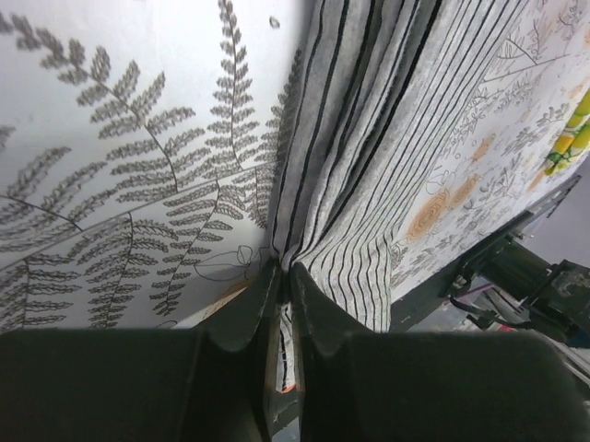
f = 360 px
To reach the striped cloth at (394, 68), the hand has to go right.
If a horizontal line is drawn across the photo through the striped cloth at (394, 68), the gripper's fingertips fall below it.
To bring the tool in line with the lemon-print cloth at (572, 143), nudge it right.
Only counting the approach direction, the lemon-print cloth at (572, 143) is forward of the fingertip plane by 20.3 centimetres.
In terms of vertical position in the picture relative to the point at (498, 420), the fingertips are further up.
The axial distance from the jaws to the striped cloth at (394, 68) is 2.6 centimetres.
